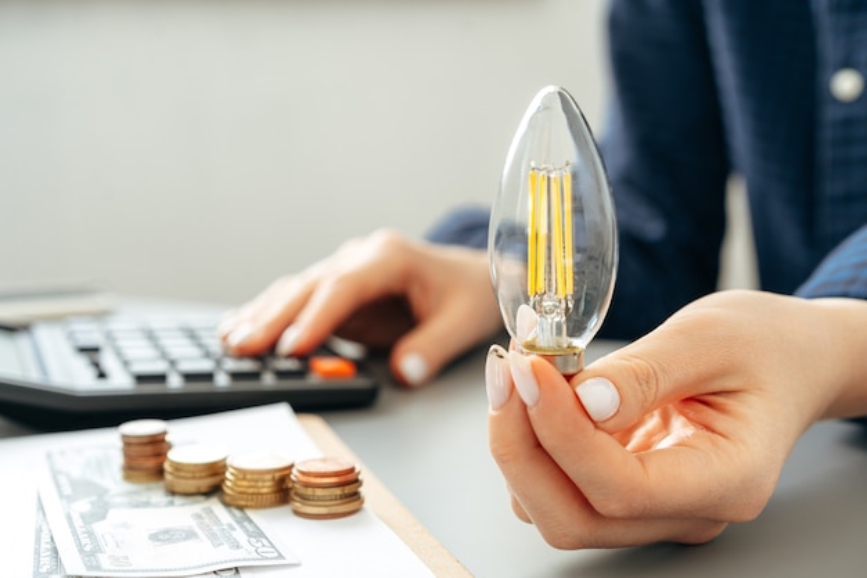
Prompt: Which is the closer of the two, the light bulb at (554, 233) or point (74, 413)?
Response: light bulb at (554, 233)

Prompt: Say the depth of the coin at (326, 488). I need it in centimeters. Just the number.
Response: 51.0

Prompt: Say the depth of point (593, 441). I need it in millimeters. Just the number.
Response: 436

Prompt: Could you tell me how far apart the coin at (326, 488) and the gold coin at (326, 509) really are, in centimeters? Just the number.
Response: 0.7

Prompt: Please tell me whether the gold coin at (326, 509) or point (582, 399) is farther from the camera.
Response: gold coin at (326, 509)

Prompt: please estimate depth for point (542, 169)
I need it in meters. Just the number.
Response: 0.468

